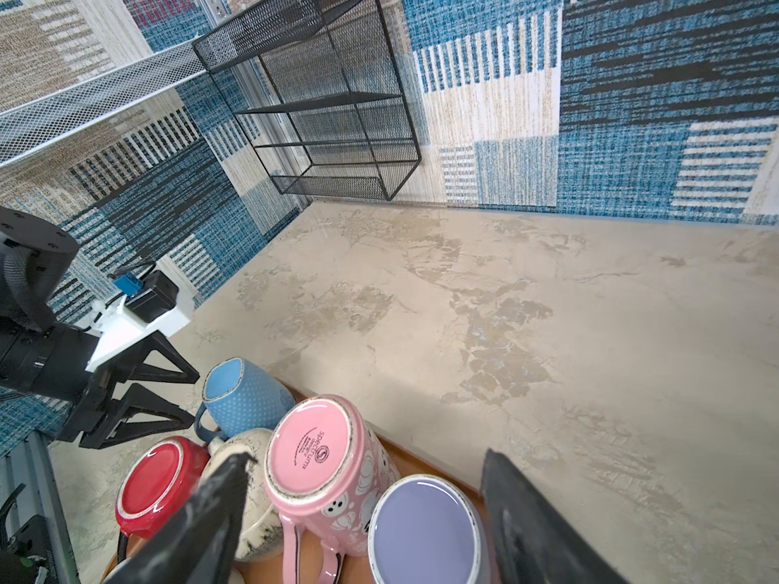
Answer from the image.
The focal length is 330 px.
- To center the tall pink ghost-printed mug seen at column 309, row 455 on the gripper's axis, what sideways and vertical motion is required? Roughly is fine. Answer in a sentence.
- Shift 41 millimeters left and 131 millimeters down.
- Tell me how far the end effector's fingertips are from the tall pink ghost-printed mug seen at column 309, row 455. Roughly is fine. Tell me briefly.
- Close to 175 millimeters.
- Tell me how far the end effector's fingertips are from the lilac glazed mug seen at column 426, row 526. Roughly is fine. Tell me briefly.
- Close to 161 millimeters.
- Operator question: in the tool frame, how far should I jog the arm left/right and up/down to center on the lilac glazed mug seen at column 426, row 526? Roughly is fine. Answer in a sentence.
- It's 41 millimeters right and 141 millimeters down.
